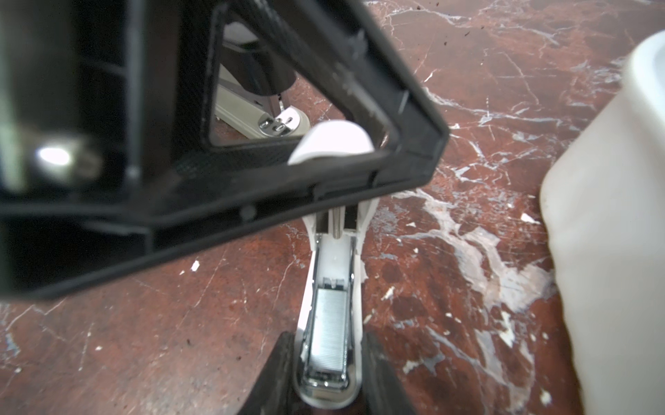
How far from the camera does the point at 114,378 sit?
0.098 meters

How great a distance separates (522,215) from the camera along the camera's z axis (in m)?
0.125

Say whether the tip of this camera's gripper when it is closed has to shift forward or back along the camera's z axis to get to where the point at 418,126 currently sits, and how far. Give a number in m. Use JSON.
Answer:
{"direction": "back", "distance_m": 0.041}

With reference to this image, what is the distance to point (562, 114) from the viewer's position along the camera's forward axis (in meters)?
0.161

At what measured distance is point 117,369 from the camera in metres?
0.100

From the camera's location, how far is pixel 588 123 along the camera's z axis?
0.156m

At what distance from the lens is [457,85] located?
182 millimetres

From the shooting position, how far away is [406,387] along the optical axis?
9.1 cm

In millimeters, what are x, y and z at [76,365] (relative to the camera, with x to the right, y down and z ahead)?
(-107, 64, 101)

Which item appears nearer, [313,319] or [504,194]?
[313,319]

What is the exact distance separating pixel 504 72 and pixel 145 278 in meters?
0.280

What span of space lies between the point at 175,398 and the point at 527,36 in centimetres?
34.7

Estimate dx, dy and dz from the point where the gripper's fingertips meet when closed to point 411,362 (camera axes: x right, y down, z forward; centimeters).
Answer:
(3.7, 0.8, 0.1)

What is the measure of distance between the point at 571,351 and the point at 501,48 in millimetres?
222

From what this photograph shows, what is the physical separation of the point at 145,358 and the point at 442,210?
15.7 cm

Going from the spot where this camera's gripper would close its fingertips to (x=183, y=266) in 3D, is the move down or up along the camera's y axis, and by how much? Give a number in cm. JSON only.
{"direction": "up", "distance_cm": 2.3}

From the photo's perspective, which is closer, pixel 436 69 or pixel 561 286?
pixel 561 286

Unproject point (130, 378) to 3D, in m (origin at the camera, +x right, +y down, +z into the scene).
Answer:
(-0.081, 0.066, 0.098)

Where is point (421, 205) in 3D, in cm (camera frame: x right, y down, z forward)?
(5.5, -0.2, 13.1)

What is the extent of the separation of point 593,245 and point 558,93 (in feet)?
0.483

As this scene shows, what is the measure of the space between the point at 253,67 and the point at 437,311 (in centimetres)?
13.9

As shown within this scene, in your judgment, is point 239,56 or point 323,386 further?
point 239,56

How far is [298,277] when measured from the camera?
0.115 meters

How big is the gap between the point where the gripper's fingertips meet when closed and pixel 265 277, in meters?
0.040

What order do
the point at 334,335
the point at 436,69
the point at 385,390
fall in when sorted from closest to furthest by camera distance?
the point at 385,390
the point at 334,335
the point at 436,69

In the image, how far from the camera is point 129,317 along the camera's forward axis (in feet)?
0.361

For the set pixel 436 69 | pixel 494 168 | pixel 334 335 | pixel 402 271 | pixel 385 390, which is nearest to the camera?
pixel 385 390
